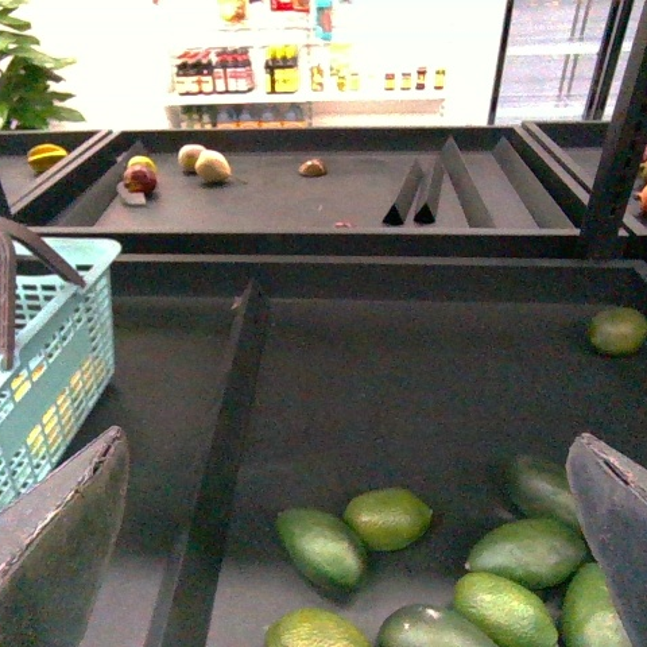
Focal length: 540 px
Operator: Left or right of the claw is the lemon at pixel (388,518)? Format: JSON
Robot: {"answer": "right"}
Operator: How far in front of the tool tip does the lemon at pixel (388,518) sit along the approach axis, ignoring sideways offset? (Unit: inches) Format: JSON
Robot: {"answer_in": 10.9}
